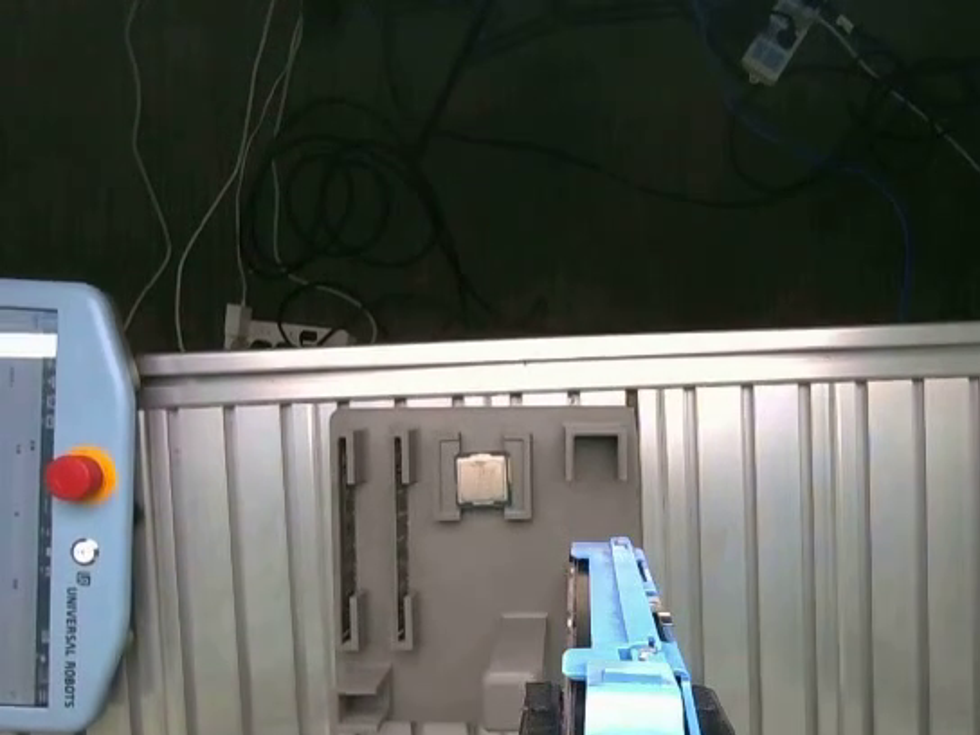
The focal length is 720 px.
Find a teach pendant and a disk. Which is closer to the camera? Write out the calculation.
Teach pendant: pixel (54, 521), depth ~ 45.5 cm
Disk: pixel (615, 622), depth ~ 17.4 cm
Compare the depths: 17.4 < 45.5
Answer: disk
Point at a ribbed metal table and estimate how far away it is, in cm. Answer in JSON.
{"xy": [901, 541], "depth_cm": 49.6}
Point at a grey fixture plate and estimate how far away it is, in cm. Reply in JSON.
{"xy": [408, 541], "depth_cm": 48.3}
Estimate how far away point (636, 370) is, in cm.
49.1
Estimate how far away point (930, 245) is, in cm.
133.4
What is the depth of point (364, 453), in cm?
47.7
